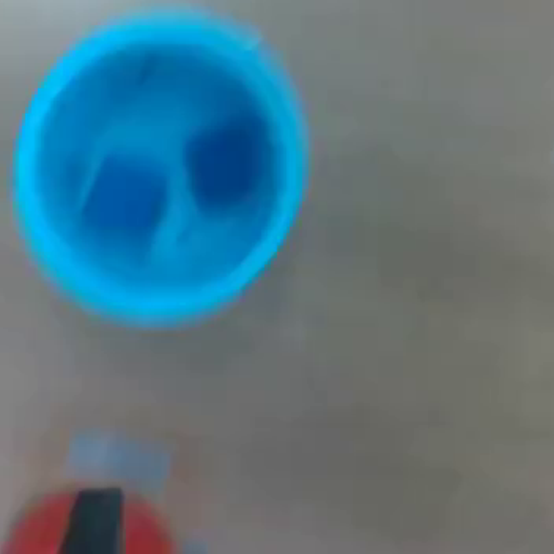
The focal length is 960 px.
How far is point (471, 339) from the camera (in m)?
0.414
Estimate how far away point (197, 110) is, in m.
0.393
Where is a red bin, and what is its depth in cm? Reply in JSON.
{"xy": [36, 531], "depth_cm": 39.1}
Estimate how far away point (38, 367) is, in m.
0.417
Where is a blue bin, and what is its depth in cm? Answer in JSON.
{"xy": [41, 225], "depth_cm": 34.7}
